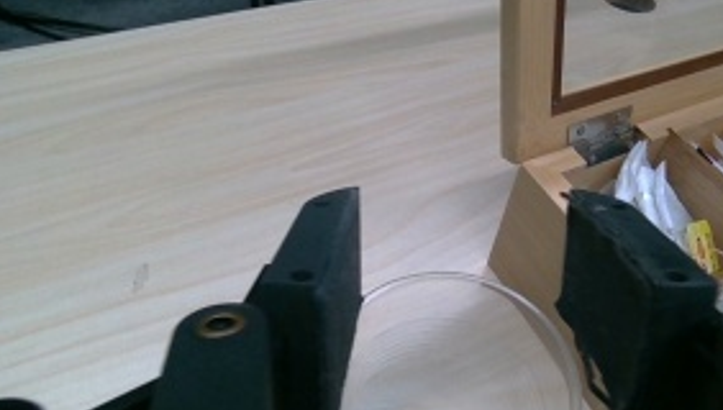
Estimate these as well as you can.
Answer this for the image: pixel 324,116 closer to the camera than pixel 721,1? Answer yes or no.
No.
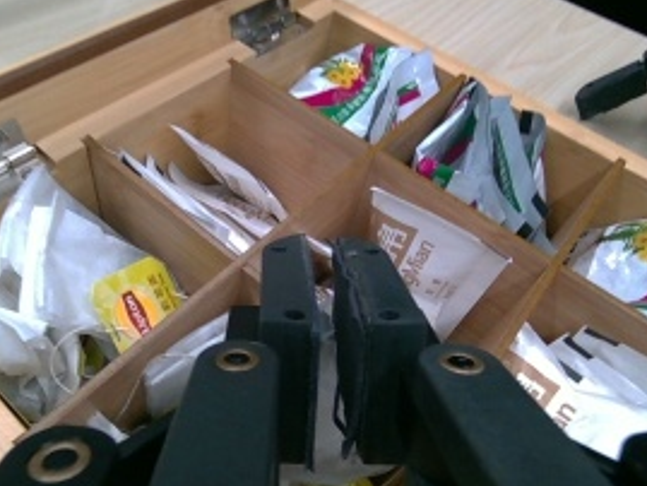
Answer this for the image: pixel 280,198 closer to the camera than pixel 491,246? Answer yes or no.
No.
